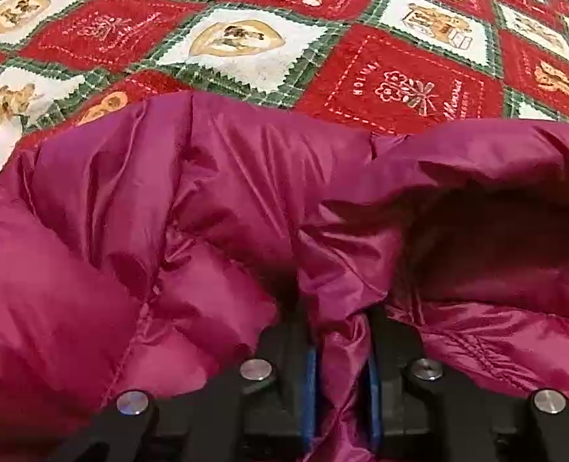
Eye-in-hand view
Measured from the camera, pixel (541, 208) is 10.7 centimetres away.
The range from the camera to pixel (498, 113) is 19.6 centimetres.
Seen from the camera, pixel (397, 38) lies at a depth of 22.5 centimetres.
Of pixel (64, 72) and pixel (560, 159), the camera is farther from pixel (64, 72).
The distance between the lens and pixel (559, 361) is 10.5 centimetres.
The estimated distance from pixel (399, 2) to pixel (397, 38) is 6.2 centimetres.
Measured from the camera, pixel (399, 2) is 25.9 centimetres away.
The direct distance between pixel (560, 159) and pixel (559, 361) works out to 6.7 centimetres.
